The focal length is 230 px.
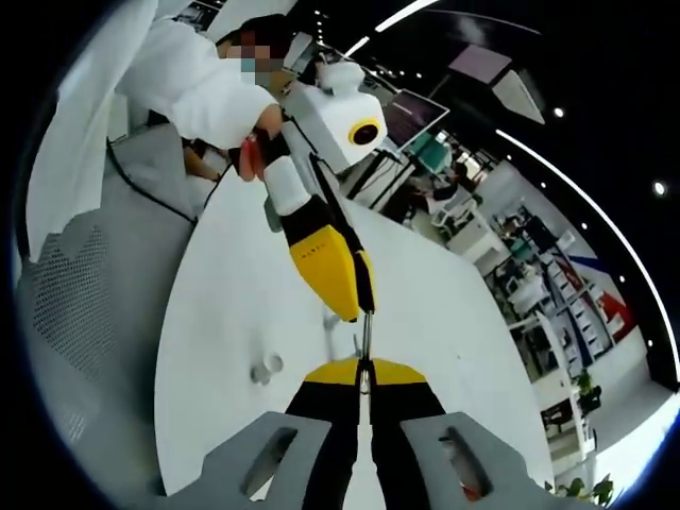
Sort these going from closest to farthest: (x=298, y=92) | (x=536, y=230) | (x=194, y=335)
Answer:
(x=298, y=92)
(x=194, y=335)
(x=536, y=230)

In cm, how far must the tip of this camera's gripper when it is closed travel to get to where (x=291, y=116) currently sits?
17.5

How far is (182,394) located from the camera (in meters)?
0.151

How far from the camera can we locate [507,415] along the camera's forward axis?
16.85 inches

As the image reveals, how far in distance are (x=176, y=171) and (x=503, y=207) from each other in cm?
603.7

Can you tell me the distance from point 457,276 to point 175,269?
865 millimetres

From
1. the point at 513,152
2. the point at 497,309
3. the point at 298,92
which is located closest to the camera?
the point at 298,92

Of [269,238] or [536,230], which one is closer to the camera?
[269,238]

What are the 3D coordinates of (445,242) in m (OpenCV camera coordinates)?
(1.521, -0.287, 3.513)

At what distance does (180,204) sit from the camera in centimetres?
25.4

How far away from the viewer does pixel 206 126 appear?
13.9cm

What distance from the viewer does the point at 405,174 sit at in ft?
7.131

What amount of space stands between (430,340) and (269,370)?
0.378 metres

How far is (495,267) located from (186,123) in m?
4.244

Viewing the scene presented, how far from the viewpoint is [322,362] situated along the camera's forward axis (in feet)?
0.936

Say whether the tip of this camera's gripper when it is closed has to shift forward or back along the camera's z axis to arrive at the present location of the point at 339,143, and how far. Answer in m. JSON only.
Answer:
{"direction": "forward", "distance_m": 0.034}

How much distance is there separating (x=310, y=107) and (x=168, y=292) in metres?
0.283

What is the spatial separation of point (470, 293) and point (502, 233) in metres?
3.749

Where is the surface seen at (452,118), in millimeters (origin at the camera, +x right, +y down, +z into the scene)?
(864, -1247, 1560)

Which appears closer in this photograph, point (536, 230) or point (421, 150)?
point (421, 150)

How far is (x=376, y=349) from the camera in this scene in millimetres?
358

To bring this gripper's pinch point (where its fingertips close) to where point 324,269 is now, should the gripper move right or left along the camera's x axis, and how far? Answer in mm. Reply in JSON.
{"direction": "left", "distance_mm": 19}

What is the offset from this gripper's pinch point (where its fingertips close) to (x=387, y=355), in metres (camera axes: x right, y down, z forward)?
(0.053, 0.102, 0.235)

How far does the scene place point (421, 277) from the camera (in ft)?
2.015

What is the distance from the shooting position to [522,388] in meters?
0.584

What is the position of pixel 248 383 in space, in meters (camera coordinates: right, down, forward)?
(-0.121, 0.141, 0.210)
